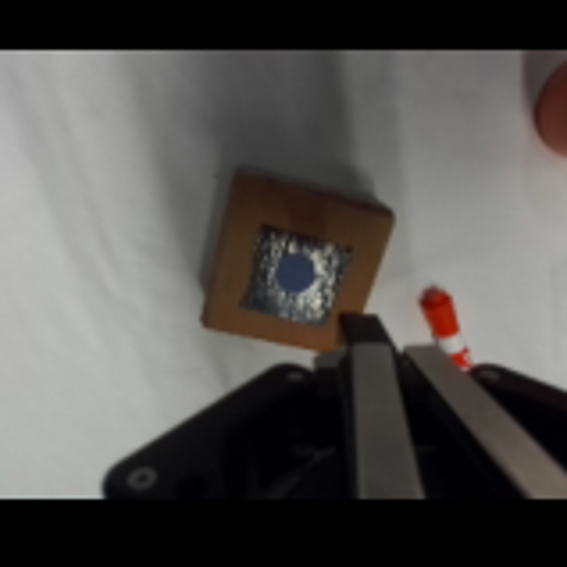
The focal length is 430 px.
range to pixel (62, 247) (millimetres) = 259
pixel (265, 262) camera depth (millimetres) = 231
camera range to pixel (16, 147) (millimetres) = 239
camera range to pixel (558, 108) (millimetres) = 230
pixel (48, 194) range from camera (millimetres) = 248
